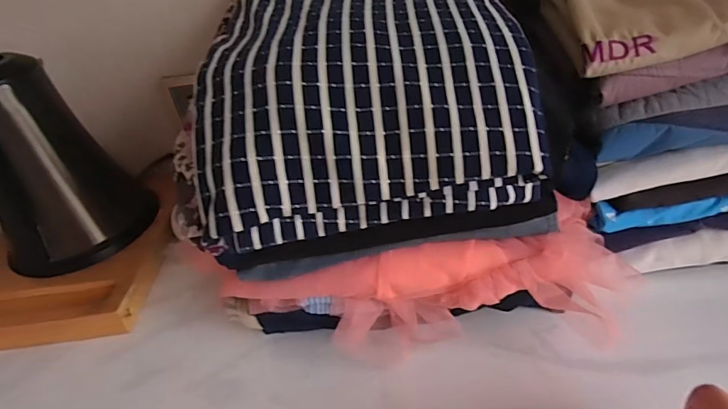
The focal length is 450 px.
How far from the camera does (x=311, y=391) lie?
377 mm

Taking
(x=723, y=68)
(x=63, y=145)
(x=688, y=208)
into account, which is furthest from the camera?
(x=63, y=145)

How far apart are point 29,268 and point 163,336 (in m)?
0.160

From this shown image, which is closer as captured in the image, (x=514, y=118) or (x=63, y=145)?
(x=514, y=118)

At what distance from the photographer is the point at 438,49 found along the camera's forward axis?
0.253 m

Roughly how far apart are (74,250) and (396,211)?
39.6cm

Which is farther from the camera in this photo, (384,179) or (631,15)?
(631,15)

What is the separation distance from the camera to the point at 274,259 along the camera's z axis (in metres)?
0.326

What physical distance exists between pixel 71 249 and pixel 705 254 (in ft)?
2.019

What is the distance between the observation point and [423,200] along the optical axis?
254 mm

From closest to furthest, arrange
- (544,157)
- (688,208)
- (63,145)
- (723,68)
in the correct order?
(544,157)
(723,68)
(688,208)
(63,145)

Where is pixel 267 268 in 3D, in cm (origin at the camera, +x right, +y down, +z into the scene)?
(-6.8, 4.5, 33.1)

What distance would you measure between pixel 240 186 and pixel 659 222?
355 millimetres

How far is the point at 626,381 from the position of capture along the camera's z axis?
338 millimetres

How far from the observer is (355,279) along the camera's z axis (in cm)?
33.7

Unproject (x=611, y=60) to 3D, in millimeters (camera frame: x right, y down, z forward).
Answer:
(172, -100, 291)

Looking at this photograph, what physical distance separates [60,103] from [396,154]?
39.3 centimetres

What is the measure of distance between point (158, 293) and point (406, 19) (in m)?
0.365

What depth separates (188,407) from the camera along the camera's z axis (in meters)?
0.378

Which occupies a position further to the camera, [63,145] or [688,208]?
[63,145]

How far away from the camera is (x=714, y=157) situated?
350 mm

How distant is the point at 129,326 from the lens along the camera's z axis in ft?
1.437

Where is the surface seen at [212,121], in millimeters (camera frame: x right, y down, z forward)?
(-84, -48, 254)
